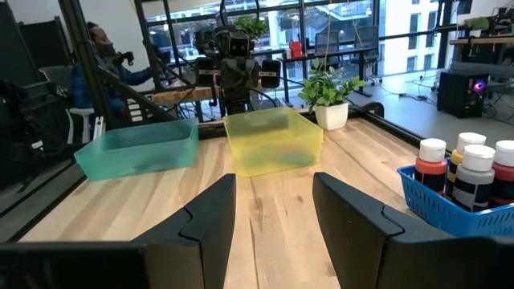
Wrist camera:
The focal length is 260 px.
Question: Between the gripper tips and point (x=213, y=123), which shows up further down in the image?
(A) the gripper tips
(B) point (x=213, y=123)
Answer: A

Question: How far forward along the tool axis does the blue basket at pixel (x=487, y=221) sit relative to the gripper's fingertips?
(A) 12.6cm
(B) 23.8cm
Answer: A

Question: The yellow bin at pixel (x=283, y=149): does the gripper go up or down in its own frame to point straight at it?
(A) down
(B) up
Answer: A

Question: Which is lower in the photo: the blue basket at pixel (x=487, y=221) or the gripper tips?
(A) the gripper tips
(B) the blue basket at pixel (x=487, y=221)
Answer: B

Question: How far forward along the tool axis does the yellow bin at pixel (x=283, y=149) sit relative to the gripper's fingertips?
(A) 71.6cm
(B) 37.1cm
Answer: B

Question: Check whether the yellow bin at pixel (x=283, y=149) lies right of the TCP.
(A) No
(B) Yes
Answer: B

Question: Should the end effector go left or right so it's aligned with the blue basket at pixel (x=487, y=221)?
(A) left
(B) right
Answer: B

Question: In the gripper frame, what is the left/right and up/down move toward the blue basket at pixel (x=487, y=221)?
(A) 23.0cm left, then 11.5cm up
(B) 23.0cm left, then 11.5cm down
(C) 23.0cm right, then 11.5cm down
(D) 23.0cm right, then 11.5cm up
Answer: C

